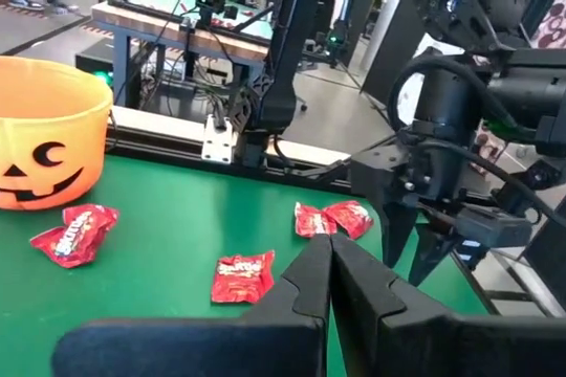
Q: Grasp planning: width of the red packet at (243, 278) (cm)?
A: 6.7 centimeters, roughly.
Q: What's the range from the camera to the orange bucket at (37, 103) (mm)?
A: Roughly 452 millimeters from the viewpoint.
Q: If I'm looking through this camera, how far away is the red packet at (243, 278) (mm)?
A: The camera is 402 millimeters from the red packet at (243, 278).
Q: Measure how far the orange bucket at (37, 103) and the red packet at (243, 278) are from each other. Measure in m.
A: Roughly 0.366 meters in a straight line.
